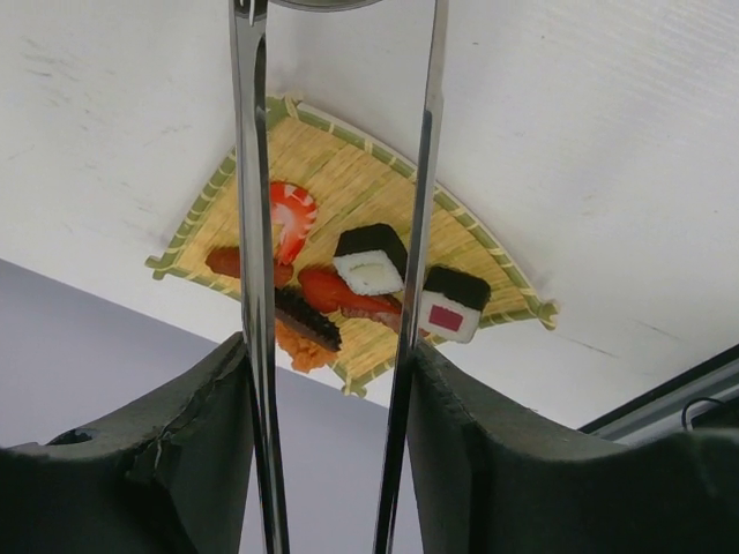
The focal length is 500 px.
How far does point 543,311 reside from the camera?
1.018ft

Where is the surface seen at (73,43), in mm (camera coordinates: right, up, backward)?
(-172, 136, -277)

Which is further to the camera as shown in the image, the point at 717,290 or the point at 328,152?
the point at 717,290

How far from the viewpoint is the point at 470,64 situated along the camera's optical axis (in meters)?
0.237

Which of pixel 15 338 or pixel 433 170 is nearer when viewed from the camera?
pixel 433 170

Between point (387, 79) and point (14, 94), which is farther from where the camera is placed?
point (14, 94)

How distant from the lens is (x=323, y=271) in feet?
1.183

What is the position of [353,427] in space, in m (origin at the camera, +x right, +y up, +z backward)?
(-0.018, -0.165, -0.547)

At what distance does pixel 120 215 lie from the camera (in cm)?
38.9

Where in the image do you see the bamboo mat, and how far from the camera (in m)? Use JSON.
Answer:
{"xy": [349, 174], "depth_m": 0.292}

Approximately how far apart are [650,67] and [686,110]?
2.8 cm

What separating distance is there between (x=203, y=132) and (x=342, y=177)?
0.092m

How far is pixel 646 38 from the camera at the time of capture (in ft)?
0.699

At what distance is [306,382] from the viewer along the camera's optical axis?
1.803 feet

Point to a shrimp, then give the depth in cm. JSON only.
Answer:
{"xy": [291, 214], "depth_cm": 31.6}

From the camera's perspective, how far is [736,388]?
36.9cm

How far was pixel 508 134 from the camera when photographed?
10.23 inches

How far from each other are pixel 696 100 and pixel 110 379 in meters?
0.516

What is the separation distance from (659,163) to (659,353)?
0.165 m
